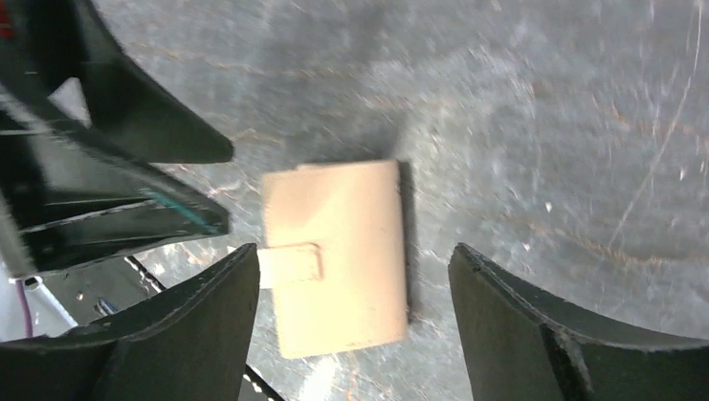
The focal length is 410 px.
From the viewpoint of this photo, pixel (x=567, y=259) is 208 mm away.
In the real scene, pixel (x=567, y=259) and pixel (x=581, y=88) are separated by 85 mm, point to point.
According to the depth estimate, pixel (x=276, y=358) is 312 mm from the camera.
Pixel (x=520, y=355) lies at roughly 83 mm from the camera.
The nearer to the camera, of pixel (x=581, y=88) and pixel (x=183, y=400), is pixel (x=183, y=400).
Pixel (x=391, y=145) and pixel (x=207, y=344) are 181 mm apart.
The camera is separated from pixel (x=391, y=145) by 253 mm.
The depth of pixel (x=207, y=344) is 95 mm.
